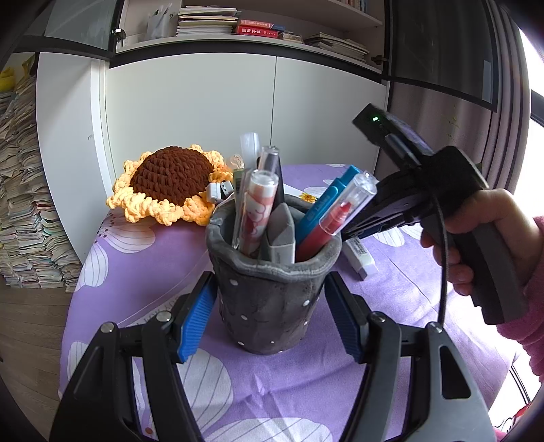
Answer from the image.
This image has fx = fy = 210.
Comparing how far the point at (383, 161) and the point at (135, 289) are from the camera, the nearer is the point at (135, 289).
The distance between the lens and the point at (149, 379) is 4.1 cm.
The depth of the point at (317, 394) is 10.8 cm.
From the viewpoint of this photo, the point at (101, 247) is 20.5 cm away.
Between the point at (351, 241) and the point at (139, 77), the one that comes first in depth is the point at (351, 241).
